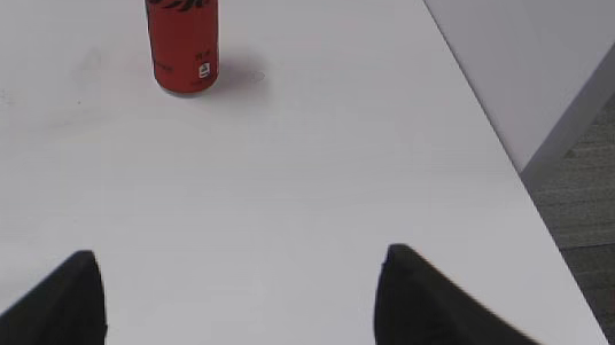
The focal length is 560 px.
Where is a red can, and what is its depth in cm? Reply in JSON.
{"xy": [178, 5], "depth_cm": 40.8}
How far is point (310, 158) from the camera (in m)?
0.434
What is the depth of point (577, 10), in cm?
37.2
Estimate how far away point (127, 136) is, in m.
0.438
